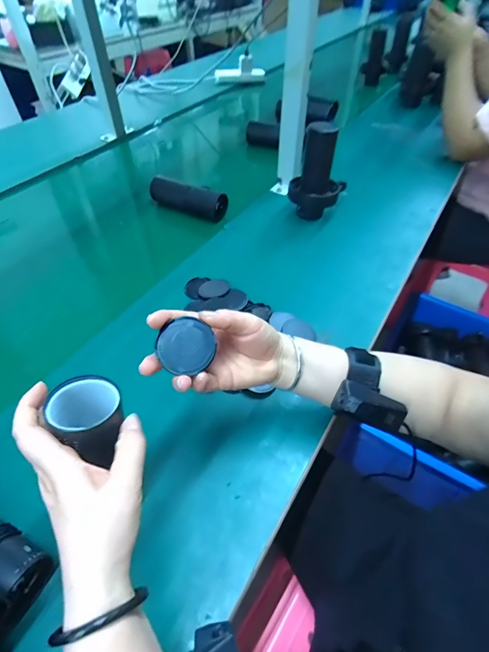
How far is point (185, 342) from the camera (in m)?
0.30
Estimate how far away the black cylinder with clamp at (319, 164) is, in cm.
65.3
